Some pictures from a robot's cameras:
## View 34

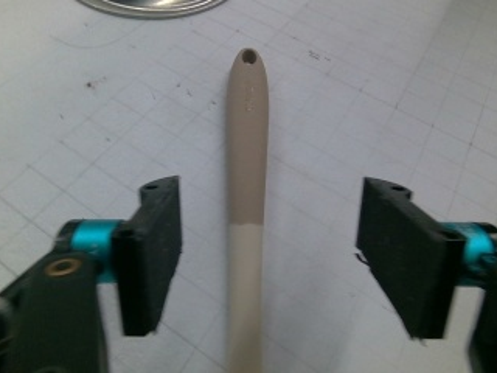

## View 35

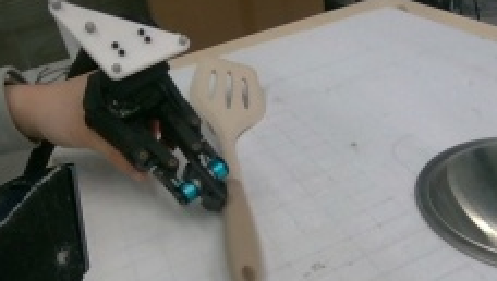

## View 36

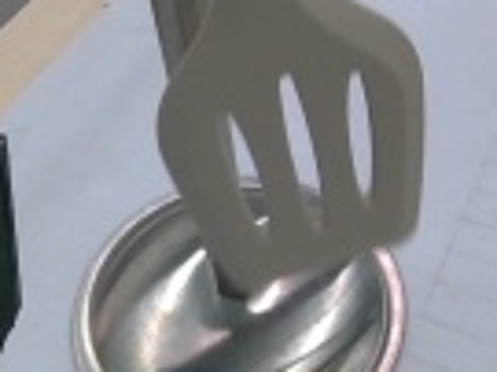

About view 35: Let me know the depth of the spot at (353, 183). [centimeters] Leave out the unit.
37.0
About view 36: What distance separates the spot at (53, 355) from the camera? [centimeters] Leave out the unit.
35.6
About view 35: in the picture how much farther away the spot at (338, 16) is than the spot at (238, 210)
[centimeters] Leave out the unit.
38.6
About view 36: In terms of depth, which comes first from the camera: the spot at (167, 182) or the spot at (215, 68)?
spot at (215, 68)
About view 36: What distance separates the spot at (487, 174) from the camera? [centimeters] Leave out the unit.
39.9
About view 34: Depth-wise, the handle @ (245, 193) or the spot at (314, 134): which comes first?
handle @ (245, 193)
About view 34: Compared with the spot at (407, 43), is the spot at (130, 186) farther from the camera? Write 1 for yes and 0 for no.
0
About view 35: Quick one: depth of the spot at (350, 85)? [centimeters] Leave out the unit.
51.9
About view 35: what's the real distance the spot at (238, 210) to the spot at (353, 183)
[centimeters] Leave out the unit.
9.7
